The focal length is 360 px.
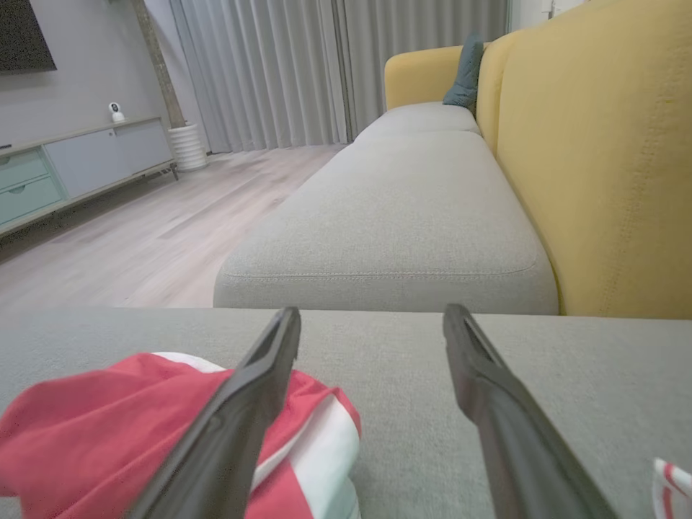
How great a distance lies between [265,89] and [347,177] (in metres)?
3.23

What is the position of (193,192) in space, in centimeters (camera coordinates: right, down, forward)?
(-107.2, -46.6, 261.0)

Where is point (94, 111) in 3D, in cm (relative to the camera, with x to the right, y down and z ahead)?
(-181.4, -106.9, 270.7)

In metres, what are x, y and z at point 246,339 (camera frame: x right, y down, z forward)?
(-0.101, 0.081, 0.361)

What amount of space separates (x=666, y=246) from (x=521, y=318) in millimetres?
186

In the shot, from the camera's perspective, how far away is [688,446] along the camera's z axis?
186 millimetres

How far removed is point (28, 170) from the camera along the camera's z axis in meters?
1.99

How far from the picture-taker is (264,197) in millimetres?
2264

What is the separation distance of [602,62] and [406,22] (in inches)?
129.72

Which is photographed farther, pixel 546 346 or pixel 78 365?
pixel 78 365

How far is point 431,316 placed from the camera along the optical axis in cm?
36.6

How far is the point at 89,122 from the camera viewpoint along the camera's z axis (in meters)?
2.66

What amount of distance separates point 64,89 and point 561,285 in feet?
10.48

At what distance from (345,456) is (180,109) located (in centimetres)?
380.8

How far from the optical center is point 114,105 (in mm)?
2831

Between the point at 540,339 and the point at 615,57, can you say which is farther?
the point at 615,57

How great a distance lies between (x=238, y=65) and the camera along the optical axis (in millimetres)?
3634

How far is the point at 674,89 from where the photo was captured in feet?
1.02

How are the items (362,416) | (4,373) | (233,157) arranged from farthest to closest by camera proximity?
(233,157) → (4,373) → (362,416)

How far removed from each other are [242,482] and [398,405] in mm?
201

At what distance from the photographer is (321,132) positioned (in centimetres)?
373.5

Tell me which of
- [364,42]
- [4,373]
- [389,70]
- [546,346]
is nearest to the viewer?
[546,346]

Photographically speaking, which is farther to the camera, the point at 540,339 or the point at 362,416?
the point at 540,339
